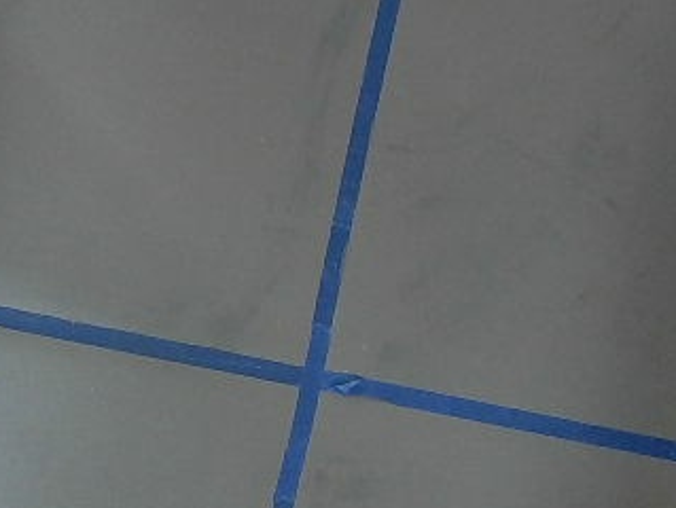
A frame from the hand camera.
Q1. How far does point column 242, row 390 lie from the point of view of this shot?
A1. 47.4 centimetres

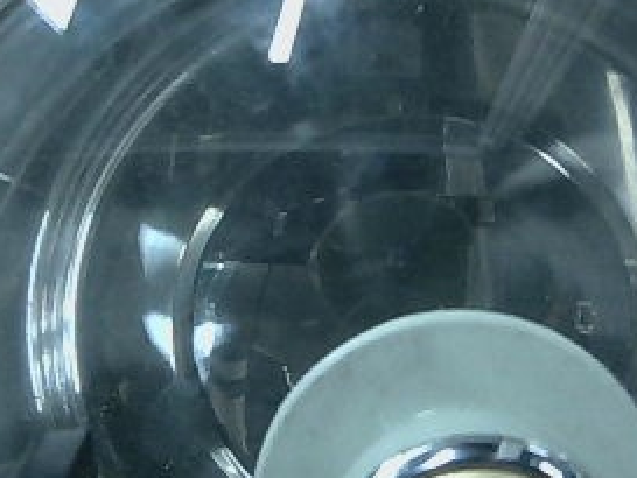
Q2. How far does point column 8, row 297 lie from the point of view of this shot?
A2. 23.6 centimetres

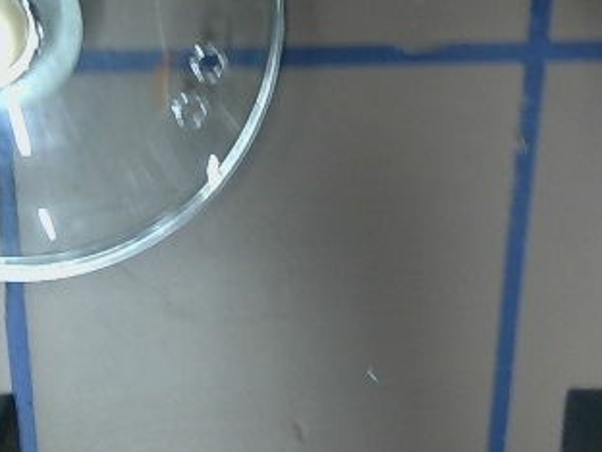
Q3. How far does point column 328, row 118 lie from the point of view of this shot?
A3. 40.7 centimetres

